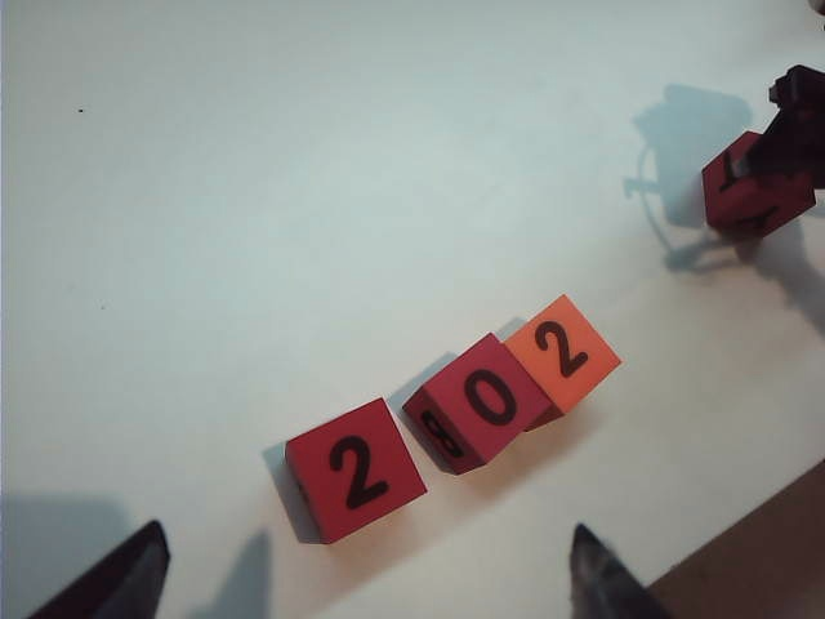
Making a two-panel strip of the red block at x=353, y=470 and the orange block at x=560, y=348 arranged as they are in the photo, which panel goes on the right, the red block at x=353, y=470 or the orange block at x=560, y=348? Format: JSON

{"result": "the orange block"}

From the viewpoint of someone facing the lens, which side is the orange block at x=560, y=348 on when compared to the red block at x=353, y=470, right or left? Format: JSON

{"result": "left"}

